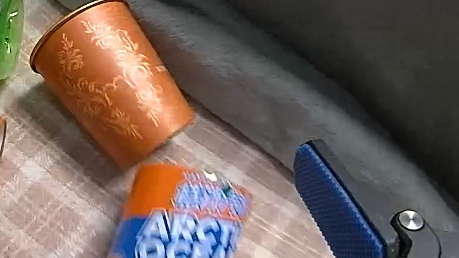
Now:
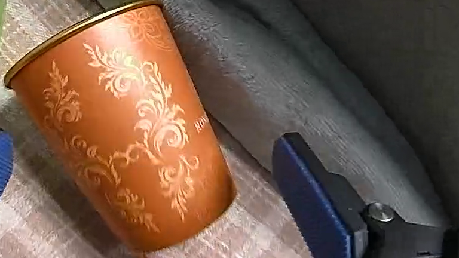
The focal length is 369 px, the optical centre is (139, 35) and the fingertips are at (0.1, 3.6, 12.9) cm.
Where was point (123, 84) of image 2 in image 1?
[106, 42]
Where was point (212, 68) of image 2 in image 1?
[168, 44]
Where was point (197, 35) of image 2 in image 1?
[154, 23]
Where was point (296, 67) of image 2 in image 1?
[227, 35]
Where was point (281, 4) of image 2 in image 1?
out of view
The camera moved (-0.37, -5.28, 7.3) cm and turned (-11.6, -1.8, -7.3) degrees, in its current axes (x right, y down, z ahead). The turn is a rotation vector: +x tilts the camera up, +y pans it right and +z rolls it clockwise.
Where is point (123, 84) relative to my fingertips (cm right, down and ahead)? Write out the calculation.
In image 1: (106, 42)
Lens distortion: small
Corrected for the turn = (106, 42) rotated by (11.6, 1.8, 7.3) degrees = (121, -37)
Parallax in y = -37 - 84 = -121 px
Pixels from centre = -37 - 35 = -72 px
Depth = (focal length · move down - pixels from centre · move ahead) / parallax = (369 · (-5.28) - (-72) · 7.3) / (-121) = (-1948.32 - (-525.6)) / (-121) = -1422.72 / (-121) = 11.8 cm
Right of the camera = (x - centre x) · depth / focal length = (123 - 139) · 11.8 / 369 = -0.5 cm
Down from the camera = (y - centre y) · depth / focal length = (84 - 35) · 11.8 / 369 = 1.6 cm
From the fingertips = (right, down, depth) - fingertips = (-0.5, 1.6, 11.8) - (0.1, 3.6, 12.9) = (-0.6, -2.0, -1.1) cm
Would the fingertips close on that exact spot? no
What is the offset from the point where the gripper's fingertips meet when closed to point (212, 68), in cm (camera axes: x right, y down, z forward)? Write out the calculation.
In image 1: (168, 44)
Lens distortion: small
Corrected for the turn = (168, 44) rotated by (11.6, 1.8, 7.3) degrees = (184, -27)
Parallax in y = -27 - 68 = -95 px
Pixels from centre = -27 - 35 = -62 px
Depth = (focal length · move down - pixels from centre · move ahead) / parallax = (369 · (-5.28) - (-62) · 7.3) / (-95) = (-1948.32 - (-452.6)) / (-95) = -1495.72 / (-95) = 15.7 cm
Right of the camera = (x - centre x) · depth / focal length = (212 - 139) · 15.7 / 369 = 3.1 cm
Down from the camera = (y - centre y) · depth / focal length = (68 - 35) · 15.7 / 369 = 1.4 cm
From the fingertips = (right, down, depth) - fingertips = (3.1, 1.4, 15.7) - (0.1, 3.6, 12.9) = (3.0, -2.2, 2.8) cm
Would the fingertips close on that exact spot? no
